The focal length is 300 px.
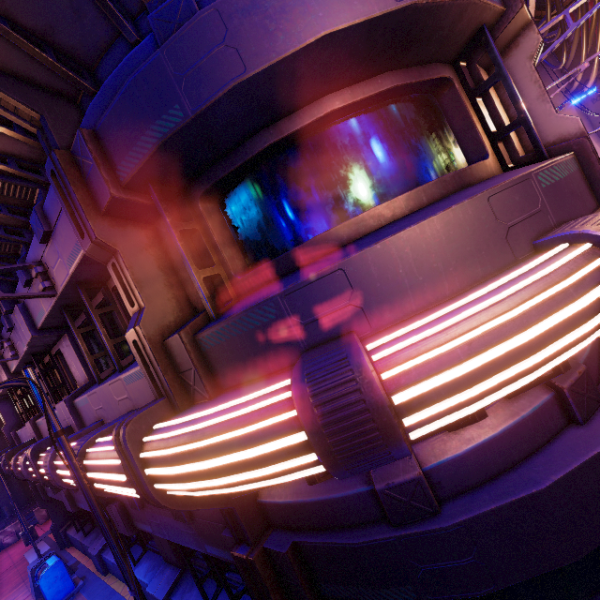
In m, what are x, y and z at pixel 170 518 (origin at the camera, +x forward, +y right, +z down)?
(5.02, -2.17, 3.67)

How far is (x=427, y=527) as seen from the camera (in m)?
2.55

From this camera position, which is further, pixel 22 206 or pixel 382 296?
pixel 22 206

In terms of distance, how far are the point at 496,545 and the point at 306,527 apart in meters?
1.73

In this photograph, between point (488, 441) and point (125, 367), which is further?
point (125, 367)

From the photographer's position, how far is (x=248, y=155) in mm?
3053

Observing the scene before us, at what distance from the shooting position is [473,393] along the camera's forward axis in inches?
73.3

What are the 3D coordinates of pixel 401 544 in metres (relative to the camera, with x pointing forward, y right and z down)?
(2.62, 0.89, 2.13)

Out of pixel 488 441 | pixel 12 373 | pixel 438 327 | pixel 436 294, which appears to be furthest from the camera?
pixel 12 373

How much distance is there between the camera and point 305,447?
79.3 inches

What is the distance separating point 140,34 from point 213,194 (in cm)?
162

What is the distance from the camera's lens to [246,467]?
2174mm

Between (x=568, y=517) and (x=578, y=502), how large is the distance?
0.49 feet

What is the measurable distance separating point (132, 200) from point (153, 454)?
8.17ft

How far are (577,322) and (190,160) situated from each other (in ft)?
11.4

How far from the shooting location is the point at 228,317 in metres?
2.83

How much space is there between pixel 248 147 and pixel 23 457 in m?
8.66

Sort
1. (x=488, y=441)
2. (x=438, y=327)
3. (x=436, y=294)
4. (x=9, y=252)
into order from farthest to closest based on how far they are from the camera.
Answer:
1. (x=9, y=252)
2. (x=488, y=441)
3. (x=436, y=294)
4. (x=438, y=327)

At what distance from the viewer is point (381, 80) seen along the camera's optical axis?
3010 mm

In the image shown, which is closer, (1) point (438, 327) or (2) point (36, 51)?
(1) point (438, 327)

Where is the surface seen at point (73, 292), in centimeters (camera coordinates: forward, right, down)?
(510, -385, -14)

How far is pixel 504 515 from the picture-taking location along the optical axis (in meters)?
2.45

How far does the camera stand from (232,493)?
272 centimetres
